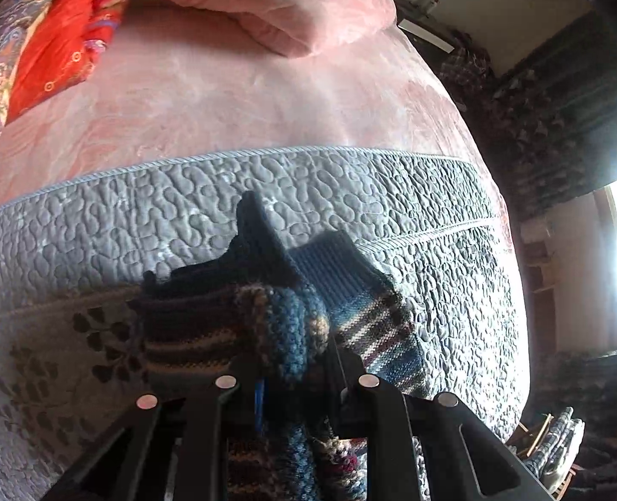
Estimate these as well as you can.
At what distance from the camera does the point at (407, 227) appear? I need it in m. 0.389 meters.
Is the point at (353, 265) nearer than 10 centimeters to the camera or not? No.
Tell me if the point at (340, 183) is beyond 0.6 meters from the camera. No.
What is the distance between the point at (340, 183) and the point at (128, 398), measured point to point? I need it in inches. 15.0 inches.
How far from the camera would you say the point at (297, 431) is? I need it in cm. 9.8 centimeters.
